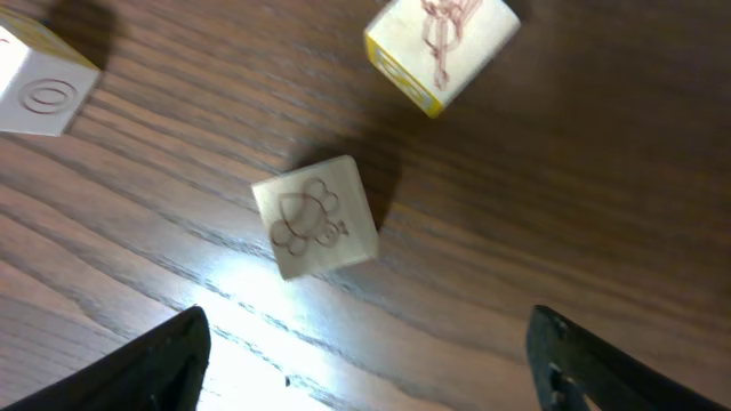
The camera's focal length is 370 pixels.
An instruction says 'move ___ from the pale engraved cube at pixel x=314, y=217 to reach the yellow-edged cube at pixel x=440, y=46' in the camera's view. Which word would make it wrong, right or left?
A: left
B: right
=> A
If this photo were flipped upside down, would the yellow-edged cube at pixel x=440, y=46 appear below the pale engraved cube at pixel x=314, y=217?
A: yes
B: no
=> A
